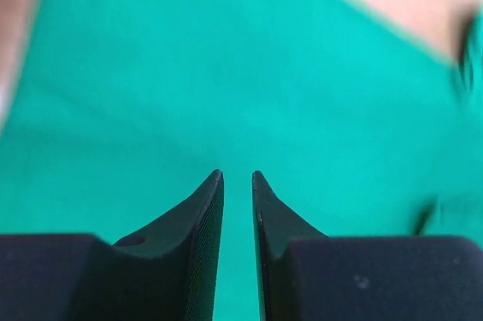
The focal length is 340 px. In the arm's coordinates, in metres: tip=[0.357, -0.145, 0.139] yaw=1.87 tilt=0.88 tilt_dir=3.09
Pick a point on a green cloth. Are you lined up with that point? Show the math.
Green cloth: at (188, 56)
Where the gripper would land if it went straight down: (180, 151)
Gap right in the picture ≈ 0.006 m
Gap up in the picture ≈ 0.074 m
Picture right, in the arm's axes = (cos(yaw), sin(yaw)) = (cos(1.87), sin(1.87)) = (-0.295, 0.956)
Picture up, in the arm's axes = (-sin(yaw), cos(yaw)) = (-0.956, -0.295)
Move = gap right × picture right + gap up × picture up = 0.006 × (-0.295, 0.956) + 0.074 × (-0.956, -0.295) = (-0.073, -0.016) m
Goal = tip + move = (0.357, -0.145) + (-0.073, -0.016) = (0.284, -0.161) m
Distance to move = √((-0.073)² + (-0.016)²) = 0.075 m
Lined up (within 0.02 m)? 0.075 ≥ 0.02, so no
